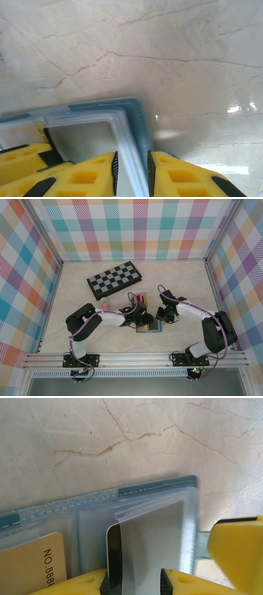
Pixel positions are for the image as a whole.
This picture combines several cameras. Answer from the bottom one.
Q: How far away is the black card located at (x=115, y=572) from the hand's fingertips? Report lengths in centimeters. Tell me briefly.
A: My estimate: 1.2 centimetres.
Q: Along the direction of approach, how far does the card holder located at (x=152, y=485) lie ahead of the tips? Report lengths in centimeters. Tell me briefly.
A: 3.7 centimetres more.
Q: Looking at the image, how far left or right of the fingertips is the tan card located at (x=18, y=567)? Report lengths in centimeters. Tell me briefly.
A: 3.8 centimetres to the left, more or less.
Q: How far laterally do the gripper fingers have to travel to be aligned with the card holder located at (x=152, y=485)? Report lengths in centimeters. Tell me briefly.
A: From here, 0.8 centimetres to the right.
Q: In the hand cam, gripper up or down to aim squarely at the card holder located at (x=152, y=485)? Tell me briefly.
A: Looks like up.
